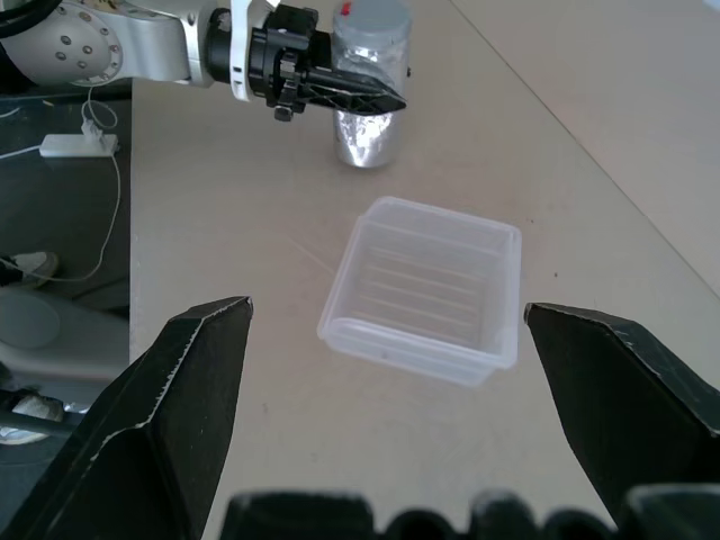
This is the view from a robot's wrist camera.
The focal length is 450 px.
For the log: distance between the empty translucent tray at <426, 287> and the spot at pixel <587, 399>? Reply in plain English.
approx 0.221 m
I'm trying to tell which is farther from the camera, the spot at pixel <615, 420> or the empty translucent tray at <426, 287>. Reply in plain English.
The empty translucent tray at <426, 287> is farther.
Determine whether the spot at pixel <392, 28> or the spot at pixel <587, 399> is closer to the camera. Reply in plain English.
The spot at pixel <587, 399> is the nearer one.
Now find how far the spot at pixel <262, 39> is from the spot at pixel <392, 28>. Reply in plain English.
Around 0.082 m.
